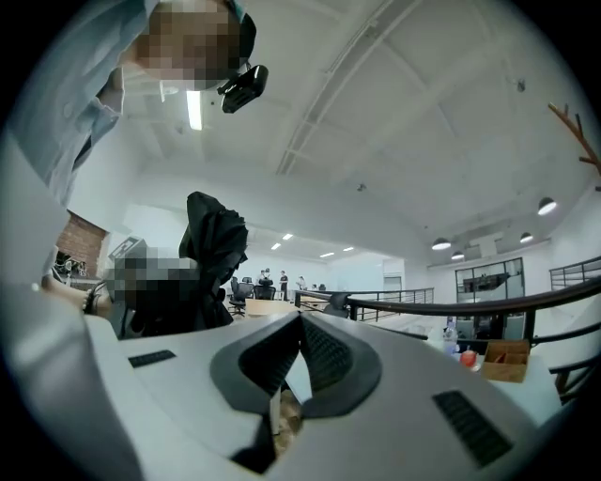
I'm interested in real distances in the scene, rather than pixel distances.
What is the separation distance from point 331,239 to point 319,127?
2.453m

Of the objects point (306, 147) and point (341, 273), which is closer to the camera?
point (306, 147)

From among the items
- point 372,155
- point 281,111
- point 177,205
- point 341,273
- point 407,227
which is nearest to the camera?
point 281,111

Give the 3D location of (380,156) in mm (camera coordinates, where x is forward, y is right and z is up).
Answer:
(2620, 1728, 1863)

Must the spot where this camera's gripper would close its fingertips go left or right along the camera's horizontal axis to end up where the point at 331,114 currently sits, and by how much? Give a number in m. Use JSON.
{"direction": "right", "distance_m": 0.482}

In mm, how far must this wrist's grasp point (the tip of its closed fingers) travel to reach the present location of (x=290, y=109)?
2664

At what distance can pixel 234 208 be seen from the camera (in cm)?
272.6

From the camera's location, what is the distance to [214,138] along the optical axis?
2.183 m

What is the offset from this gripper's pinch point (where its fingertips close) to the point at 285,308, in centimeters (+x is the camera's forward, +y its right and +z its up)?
(198.1, -26.5, -101.1)

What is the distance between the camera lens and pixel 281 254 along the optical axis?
6.059 meters

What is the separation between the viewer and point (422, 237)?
4933 millimetres

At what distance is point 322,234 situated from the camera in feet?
11.248

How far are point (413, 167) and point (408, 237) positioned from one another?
2989 mm

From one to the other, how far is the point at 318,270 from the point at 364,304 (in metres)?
5.387

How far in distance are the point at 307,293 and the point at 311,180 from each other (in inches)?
106.03

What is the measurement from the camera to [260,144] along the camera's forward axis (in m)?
2.419

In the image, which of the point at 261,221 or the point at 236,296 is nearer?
the point at 261,221

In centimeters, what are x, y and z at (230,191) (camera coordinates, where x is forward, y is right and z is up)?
(272.6, -152.3, 105.4)

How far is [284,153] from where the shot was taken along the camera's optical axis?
2.560 meters

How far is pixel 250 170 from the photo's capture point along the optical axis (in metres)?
2.930

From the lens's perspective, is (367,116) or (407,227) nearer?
(367,116)

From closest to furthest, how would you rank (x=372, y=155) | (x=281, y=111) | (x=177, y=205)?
(x=281, y=111) < (x=177, y=205) < (x=372, y=155)

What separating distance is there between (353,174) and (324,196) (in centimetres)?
93.5

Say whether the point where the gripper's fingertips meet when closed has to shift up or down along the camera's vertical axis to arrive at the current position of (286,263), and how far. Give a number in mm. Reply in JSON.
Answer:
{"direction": "down", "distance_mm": 940}

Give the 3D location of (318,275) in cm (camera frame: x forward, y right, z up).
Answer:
(658.6, 78.0, -166.1)

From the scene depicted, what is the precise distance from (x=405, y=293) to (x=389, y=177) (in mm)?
4488

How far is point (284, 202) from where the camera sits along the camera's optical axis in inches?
124.06
